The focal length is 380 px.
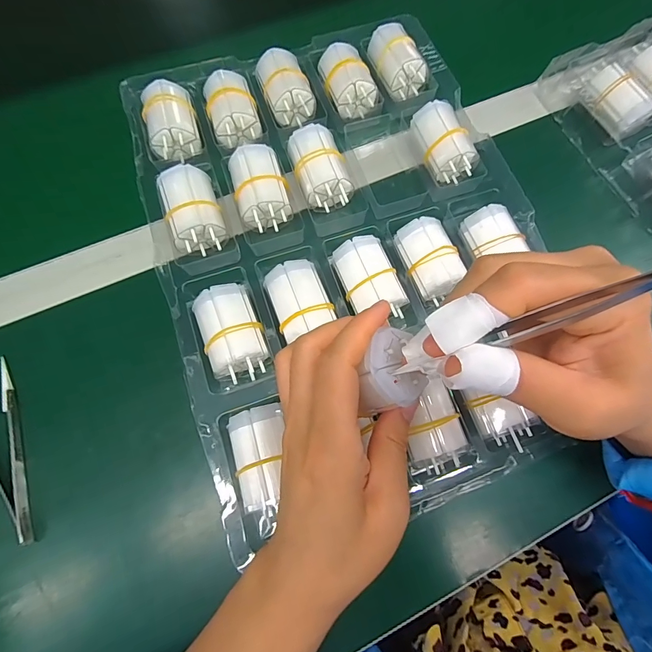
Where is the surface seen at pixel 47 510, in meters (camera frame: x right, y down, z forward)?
(-0.238, 0.158, 0.349)

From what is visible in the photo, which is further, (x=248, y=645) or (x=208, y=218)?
(x=208, y=218)

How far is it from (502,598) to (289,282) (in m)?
0.253

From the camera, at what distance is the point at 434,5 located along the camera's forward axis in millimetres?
1532

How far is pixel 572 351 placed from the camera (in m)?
0.145

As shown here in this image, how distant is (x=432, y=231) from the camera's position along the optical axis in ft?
0.911

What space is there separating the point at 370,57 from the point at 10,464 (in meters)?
0.434

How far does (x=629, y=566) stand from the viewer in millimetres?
234

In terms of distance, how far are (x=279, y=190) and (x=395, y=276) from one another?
0.110 m

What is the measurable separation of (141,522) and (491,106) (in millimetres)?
574

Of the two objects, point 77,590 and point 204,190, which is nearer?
point 204,190

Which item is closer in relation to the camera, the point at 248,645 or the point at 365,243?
the point at 248,645

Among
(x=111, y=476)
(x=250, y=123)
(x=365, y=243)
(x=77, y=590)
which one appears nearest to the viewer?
(x=365, y=243)

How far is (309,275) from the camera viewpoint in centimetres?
27.4

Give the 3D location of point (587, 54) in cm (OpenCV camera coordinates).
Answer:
(25.7, -26.6, 35.3)

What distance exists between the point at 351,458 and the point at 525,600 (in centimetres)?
19.0

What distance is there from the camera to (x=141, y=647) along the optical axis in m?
0.375

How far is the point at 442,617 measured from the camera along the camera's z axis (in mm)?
268

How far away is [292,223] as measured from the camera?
312 millimetres

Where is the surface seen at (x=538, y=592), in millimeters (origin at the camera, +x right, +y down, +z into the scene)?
(139, 174, 244)

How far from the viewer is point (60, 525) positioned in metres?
0.360

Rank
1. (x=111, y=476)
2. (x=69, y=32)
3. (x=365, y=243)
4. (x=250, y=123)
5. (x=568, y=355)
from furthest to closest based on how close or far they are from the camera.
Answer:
1. (x=69, y=32)
2. (x=111, y=476)
3. (x=250, y=123)
4. (x=365, y=243)
5. (x=568, y=355)

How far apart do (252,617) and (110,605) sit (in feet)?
0.935
